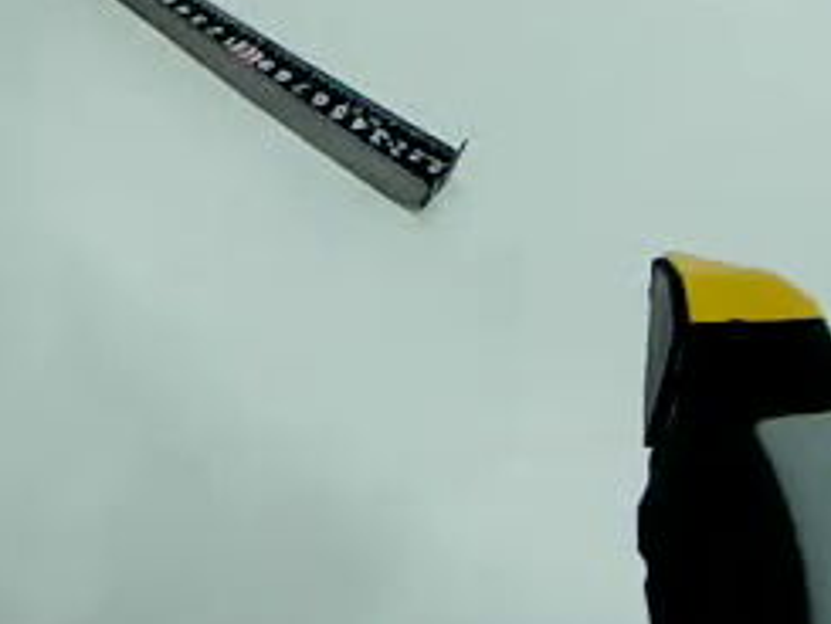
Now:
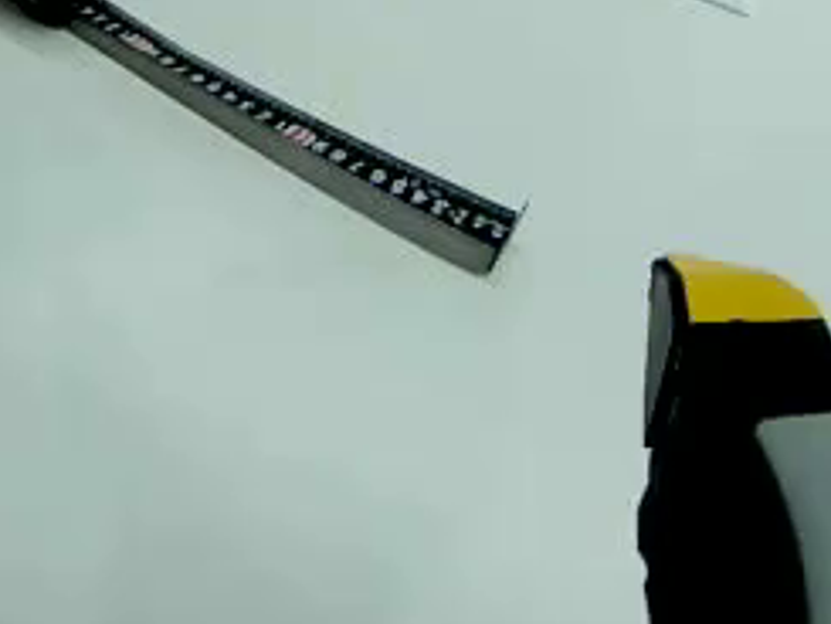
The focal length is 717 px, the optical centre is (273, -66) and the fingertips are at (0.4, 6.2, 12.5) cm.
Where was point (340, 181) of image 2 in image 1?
[285, 103]
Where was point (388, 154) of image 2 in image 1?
[332, 78]
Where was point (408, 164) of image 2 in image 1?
[352, 90]
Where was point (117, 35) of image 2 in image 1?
out of view
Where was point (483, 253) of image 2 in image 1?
[418, 188]
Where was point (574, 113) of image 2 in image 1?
[538, 60]
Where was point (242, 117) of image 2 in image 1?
[194, 30]
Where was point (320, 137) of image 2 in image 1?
[266, 55]
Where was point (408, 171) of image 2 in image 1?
[351, 97]
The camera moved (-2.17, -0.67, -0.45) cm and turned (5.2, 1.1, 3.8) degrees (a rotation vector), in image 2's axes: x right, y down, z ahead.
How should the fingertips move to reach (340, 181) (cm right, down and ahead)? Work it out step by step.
In image 1: (285, 103)
Lens distortion: small
Corrected for the turn = (285, 103) rotated by (-5.2, -1.1, -3.8) degrees = (285, 173)
Shift in x = 285 − 340 = -55 px
Pixels from centre = 285 − 273 = 12 px
Depth = (focal length × move right − pixels from centre × move ahead) ÷ shift = (717 × (-2.17) − 12 × (-0.45)) ÷ (-55) = (-1555.89 − (-5.4)) ÷ (-55) = -1550.49 ÷ (-55) = 28.2 cm
Right of the camera ≈ 2.8 cm
Down from the camera ≈ 10.2 cm
Offset = (right, down, depth) − fingertips = (2.8, 10.2, 28.2) − (0.4, 6.2, 12.5) = (2.4, 4.0, 15.7) cm
Would closing now pinch that exact spot? no
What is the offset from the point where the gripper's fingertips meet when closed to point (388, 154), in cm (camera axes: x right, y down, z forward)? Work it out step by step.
In image 1: (332, 78)
Lens distortion: too large to triangulate
Depth by eye ≈ 29.2 cm
Right of the camera ≈ 4.9 cm
Down from the camera ≈ 9.4 cm
Offset = (right, down, depth) − fingertips = (4.9, 9.4, 29.2) − (0.4, 6.2, 12.5) = (4.5, 3.2, 16.7) cm
Would closing now pinch that exact spot? no
